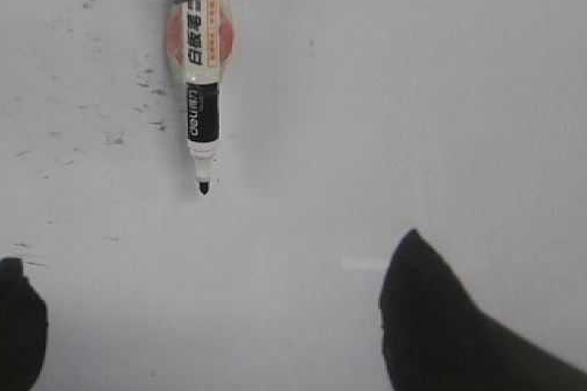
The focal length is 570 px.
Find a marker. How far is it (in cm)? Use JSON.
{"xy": [198, 28], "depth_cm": 23.7}
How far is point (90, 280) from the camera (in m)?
0.32
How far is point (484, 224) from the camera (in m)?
0.32
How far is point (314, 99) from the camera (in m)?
0.28
